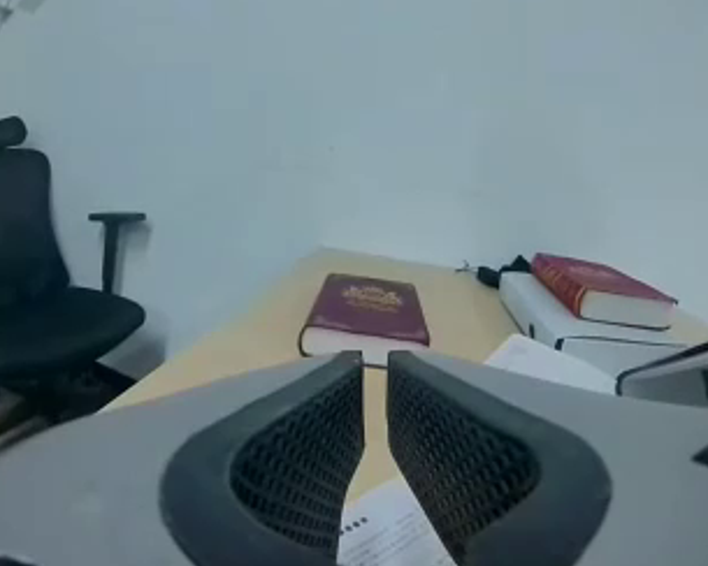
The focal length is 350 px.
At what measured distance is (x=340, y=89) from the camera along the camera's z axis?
0.847 m

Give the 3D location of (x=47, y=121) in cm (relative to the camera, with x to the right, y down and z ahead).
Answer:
(-122.7, -54.6, 103.0)

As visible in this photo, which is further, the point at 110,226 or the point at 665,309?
the point at 110,226

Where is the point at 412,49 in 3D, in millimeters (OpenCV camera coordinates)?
(156, -614, 784)

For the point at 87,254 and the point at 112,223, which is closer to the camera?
the point at 112,223

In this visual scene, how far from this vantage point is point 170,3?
2.716 ft

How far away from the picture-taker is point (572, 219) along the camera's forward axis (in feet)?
2.856

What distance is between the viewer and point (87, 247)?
114.5cm

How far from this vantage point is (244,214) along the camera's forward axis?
100.1 centimetres

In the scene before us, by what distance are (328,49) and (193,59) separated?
17.34 inches

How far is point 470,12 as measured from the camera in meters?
0.726

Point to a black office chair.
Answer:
(10,286)

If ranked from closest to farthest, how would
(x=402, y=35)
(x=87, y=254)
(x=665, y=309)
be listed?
1. (x=665, y=309)
2. (x=402, y=35)
3. (x=87, y=254)

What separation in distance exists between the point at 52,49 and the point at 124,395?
153.1 cm

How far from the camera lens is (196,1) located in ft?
2.676

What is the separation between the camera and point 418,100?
827 millimetres

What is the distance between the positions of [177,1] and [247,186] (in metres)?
0.681

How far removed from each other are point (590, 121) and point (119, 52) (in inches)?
60.44
